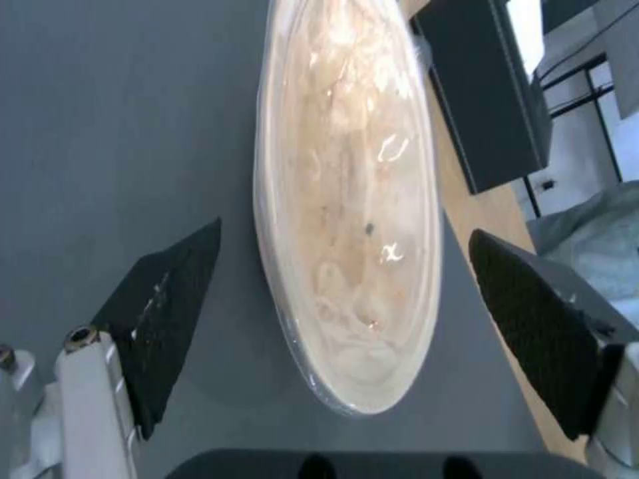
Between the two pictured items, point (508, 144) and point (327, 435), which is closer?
point (327, 435)

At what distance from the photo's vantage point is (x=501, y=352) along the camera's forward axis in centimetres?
42.8

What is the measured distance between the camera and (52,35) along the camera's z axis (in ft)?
0.493

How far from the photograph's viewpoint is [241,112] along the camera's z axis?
0.212 m

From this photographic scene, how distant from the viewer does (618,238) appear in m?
0.966

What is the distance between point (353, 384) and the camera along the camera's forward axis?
0.153 meters

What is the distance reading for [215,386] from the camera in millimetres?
174

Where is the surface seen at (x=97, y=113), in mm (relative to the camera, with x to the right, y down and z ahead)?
(-109, -47, 157)

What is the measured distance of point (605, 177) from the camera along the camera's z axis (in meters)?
2.122

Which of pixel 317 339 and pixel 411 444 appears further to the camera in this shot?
pixel 411 444

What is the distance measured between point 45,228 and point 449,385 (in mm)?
337

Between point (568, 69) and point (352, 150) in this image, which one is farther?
point (568, 69)

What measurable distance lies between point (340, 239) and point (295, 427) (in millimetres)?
98

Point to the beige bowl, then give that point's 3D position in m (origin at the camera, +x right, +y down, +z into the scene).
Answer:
(347, 199), at (0.021, -0.023, 0.242)

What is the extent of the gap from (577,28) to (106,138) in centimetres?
289.5

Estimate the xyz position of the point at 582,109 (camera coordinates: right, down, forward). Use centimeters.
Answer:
(176.6, -66.1, 214.1)

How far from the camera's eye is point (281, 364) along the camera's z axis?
204mm

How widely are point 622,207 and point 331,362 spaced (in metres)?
1.296
